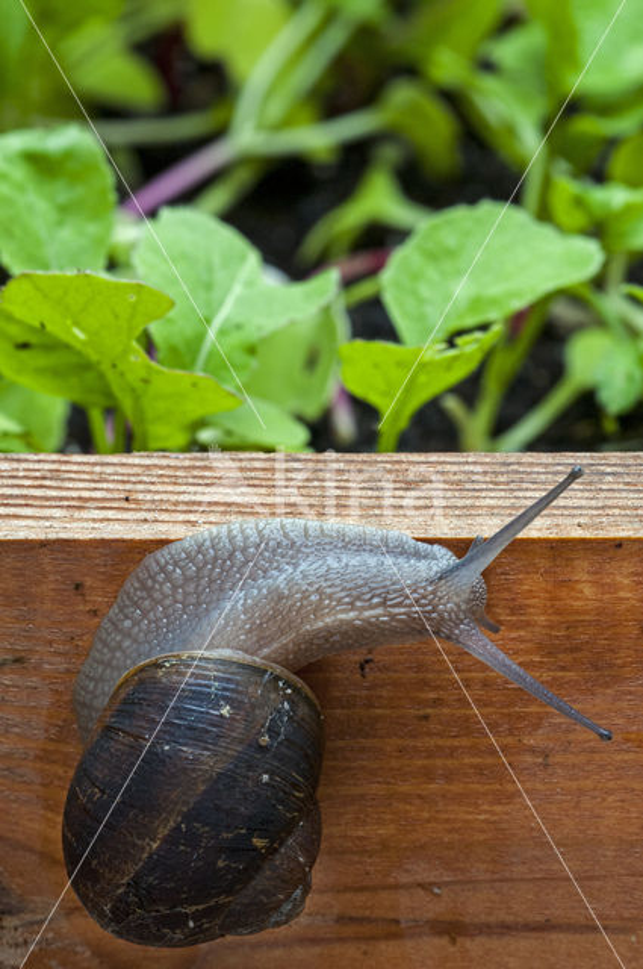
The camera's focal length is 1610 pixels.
1. Could you estimate how much farther the green leaf near [478, 270] is from the camera than point [506, 762]?
(A) 21 millimeters
(B) 7 millimeters
(C) 37 millimeters
(D) 12 millimeters
C
2. Is it the case that the brown spiral shell near [198, 801] is closer to the camera than the plant stem near [248, 147]?
(A) No
(B) Yes
B
3. how far away is point [53, 765] from the camera in this shot
(A) 182 millimeters
(B) 344 millimeters
(C) 96 millimeters
A
4. Let me know the depth of point [264, 185].
(A) 323 millimeters
(B) 176 millimeters
(C) 95 millimeters
A
5. How far away from the viewer does point [516, 786] sit?
(A) 180 millimeters
(B) 57 millimeters
(C) 101 millimeters
A
6. Give me the direct distance from the brown spiral shell near [198, 801] to the green leaf near [478, 270].
(A) 212 millimeters
(B) 137 millimeters
(C) 88 millimeters
(D) 328 millimeters
C
